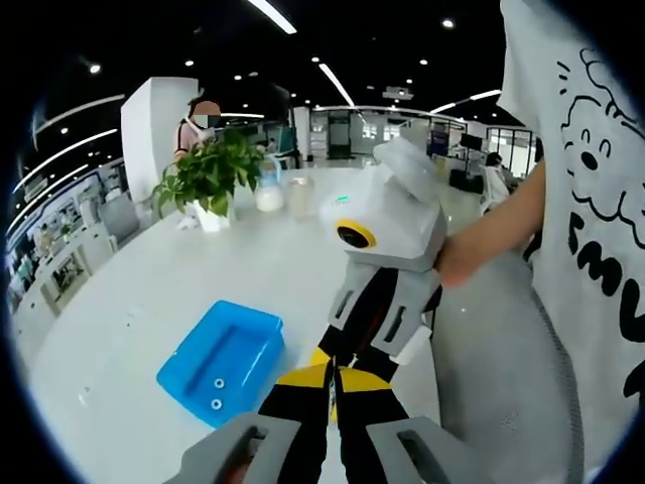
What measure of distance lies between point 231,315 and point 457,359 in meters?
0.352

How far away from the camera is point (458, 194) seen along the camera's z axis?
3985mm

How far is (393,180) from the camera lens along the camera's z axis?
0.114m

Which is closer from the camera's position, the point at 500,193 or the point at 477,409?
the point at 477,409

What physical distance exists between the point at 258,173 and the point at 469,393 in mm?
804

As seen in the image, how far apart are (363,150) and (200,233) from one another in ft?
19.154

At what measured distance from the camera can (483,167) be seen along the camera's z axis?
1.808 m

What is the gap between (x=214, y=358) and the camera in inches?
10.15

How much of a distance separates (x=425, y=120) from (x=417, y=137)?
2.117ft

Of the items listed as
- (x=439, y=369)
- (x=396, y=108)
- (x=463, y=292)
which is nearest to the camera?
(x=439, y=369)

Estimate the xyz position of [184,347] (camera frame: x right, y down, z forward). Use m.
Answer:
(-0.204, 0.115, 0.220)

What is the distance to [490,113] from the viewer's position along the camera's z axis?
364.3 cm

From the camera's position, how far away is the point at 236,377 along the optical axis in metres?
0.237

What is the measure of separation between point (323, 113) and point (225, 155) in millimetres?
5954

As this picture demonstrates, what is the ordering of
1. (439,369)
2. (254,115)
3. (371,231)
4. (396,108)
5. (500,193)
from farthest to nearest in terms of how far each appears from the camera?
(396,108)
(254,115)
(500,193)
(439,369)
(371,231)

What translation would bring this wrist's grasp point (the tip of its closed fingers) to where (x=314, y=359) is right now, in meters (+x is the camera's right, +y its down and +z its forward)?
(-0.021, 0.022, 0.049)

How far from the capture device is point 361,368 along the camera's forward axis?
13.5 centimetres

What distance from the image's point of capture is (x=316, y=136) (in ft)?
17.510

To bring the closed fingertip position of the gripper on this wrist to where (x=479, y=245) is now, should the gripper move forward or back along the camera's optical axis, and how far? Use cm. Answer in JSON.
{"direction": "forward", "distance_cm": 5.2}

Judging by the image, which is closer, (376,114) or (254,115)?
(254,115)

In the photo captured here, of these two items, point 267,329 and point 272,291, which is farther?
point 272,291

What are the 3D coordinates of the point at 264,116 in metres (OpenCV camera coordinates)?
(-1.844, -3.784, 4.365)

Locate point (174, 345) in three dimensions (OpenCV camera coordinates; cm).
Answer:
(-27.6, 14.2, 26.9)

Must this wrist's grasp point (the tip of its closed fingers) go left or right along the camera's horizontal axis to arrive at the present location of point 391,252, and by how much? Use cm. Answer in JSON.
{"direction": "right", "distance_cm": 3.1}

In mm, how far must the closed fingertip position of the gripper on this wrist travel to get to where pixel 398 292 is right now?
62

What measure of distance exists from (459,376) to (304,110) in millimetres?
6573

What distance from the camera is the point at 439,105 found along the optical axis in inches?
171.97
